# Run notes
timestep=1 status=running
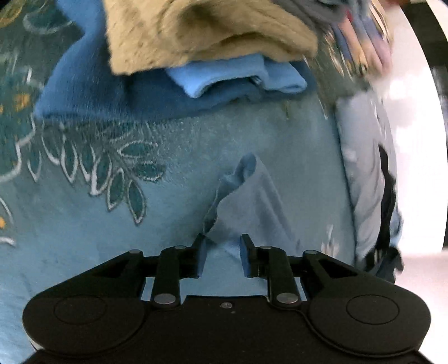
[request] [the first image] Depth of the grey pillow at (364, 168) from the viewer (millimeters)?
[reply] 368 mm
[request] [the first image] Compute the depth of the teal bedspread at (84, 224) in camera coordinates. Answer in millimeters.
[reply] 103 mm
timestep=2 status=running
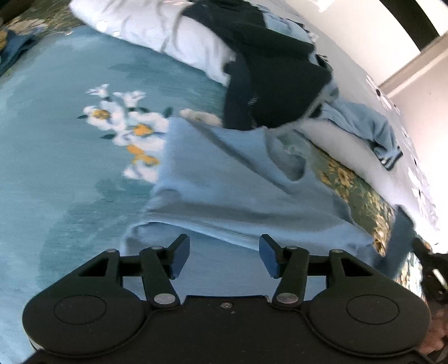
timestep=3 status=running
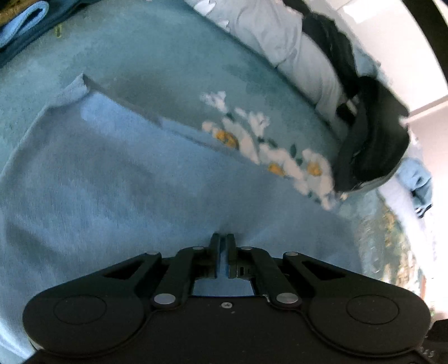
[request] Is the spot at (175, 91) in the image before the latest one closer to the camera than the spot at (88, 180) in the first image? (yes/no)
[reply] no
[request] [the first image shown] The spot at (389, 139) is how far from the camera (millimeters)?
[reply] 910 mm
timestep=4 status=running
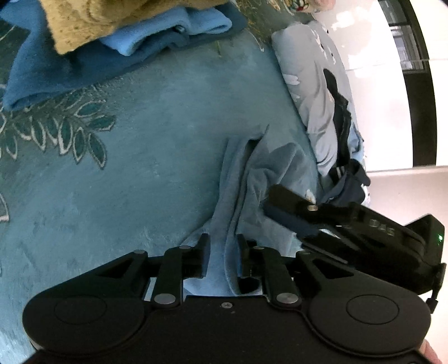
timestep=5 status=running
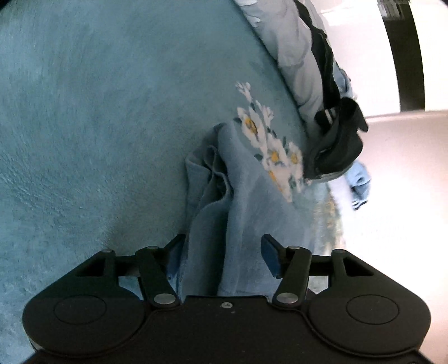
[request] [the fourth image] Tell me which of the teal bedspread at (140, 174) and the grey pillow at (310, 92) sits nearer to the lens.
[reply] the teal bedspread
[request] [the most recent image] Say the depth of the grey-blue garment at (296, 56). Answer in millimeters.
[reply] 288 mm
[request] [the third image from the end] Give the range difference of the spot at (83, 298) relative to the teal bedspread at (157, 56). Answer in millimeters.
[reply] -136 mm
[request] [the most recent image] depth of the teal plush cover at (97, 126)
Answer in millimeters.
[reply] 104 mm
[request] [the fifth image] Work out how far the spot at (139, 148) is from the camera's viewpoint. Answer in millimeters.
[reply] 128 mm
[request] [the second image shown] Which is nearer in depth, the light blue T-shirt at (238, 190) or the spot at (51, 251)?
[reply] the spot at (51, 251)
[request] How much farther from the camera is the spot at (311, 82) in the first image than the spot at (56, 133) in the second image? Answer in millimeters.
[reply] 82 mm
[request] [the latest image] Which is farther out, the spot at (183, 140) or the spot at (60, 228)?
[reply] the spot at (183, 140)
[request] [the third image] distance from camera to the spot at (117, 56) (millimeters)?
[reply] 162 mm
